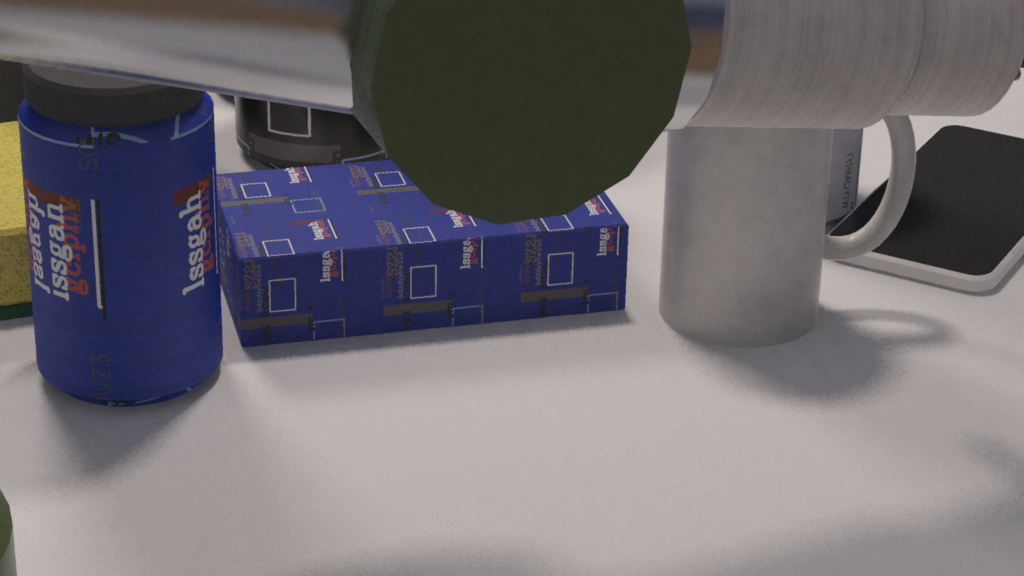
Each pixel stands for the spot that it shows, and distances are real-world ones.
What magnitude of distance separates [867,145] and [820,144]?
22.2cm

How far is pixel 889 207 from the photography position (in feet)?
3.239

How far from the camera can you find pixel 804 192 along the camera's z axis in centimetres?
95.1

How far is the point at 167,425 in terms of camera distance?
90.8 cm

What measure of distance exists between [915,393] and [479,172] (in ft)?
0.913

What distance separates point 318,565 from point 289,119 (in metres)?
0.328

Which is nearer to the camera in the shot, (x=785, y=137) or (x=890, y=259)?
(x=785, y=137)

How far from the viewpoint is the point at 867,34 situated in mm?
789

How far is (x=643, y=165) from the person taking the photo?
1.137 m

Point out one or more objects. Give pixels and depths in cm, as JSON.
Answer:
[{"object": "jar", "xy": [121, 235], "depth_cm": 88.2}, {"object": "mug", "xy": [760, 229], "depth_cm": 95.1}]

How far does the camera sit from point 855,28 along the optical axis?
0.787 m

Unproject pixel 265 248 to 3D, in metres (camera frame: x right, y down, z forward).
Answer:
(-0.097, -0.016, 0.957)

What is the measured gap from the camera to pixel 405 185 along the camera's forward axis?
3.329ft

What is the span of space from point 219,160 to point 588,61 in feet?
1.424

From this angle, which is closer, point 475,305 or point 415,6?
point 415,6

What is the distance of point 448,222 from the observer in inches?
38.67

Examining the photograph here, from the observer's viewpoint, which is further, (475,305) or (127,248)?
(475,305)

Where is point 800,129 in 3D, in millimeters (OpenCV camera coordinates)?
(111, -61, 936)
